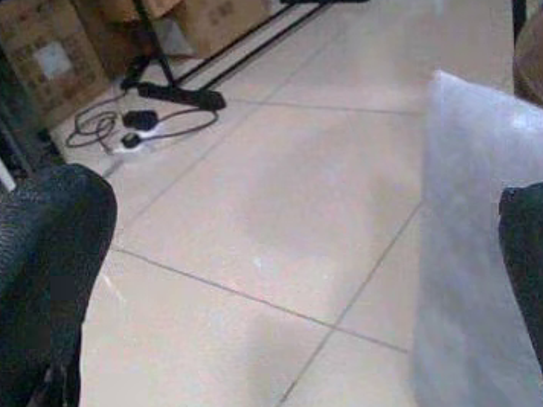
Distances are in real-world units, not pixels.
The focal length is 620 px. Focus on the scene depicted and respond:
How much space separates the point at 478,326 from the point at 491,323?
19mm

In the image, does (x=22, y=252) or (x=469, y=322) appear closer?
(x=22, y=252)

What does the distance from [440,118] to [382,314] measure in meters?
0.40

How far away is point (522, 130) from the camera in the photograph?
51.1 cm

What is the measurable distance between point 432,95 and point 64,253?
0.61m

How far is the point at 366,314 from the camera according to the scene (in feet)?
3.04

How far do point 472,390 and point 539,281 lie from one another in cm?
56.3

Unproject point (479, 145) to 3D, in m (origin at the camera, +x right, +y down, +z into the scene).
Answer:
(0.178, -0.050, 0.534)

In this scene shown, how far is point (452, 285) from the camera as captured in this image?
59.2 centimetres

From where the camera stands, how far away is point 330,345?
90.8 cm

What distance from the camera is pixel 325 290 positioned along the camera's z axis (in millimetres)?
988

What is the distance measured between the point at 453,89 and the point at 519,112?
93mm

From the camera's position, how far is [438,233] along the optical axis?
60.1cm

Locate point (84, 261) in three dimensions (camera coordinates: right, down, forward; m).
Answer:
(-0.025, 0.008, 0.084)

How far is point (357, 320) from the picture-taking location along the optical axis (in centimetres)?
92.6

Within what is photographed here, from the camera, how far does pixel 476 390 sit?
0.60 metres

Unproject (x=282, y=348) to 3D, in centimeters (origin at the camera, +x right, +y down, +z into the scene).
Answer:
(1.7, 20.9, 92.8)

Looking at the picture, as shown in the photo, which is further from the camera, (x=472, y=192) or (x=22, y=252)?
(x=472, y=192)

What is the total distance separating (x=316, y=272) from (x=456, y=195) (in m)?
0.48

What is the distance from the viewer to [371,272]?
0.99 meters
